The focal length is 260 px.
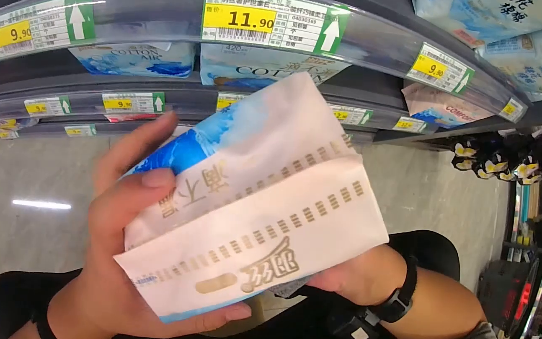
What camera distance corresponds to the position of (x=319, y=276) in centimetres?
21.8

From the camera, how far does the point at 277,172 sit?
93 millimetres

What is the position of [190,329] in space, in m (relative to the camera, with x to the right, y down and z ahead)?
(-0.051, 0.106, 0.141)

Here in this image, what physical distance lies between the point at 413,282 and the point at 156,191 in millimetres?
257

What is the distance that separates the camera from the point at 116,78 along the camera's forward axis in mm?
284

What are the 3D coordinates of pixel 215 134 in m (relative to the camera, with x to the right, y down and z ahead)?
(-0.023, -0.015, 0.106)

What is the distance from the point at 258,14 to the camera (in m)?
0.136

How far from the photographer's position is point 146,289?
105 millimetres

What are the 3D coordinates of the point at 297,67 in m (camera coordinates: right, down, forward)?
(0.029, -0.106, 0.254)

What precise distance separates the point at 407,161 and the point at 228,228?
98.8 cm

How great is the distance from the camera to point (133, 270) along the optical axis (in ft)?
0.341

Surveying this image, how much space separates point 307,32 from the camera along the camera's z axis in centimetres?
15.1

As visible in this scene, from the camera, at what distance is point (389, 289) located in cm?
21.5

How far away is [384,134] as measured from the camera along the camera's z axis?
2.293 ft
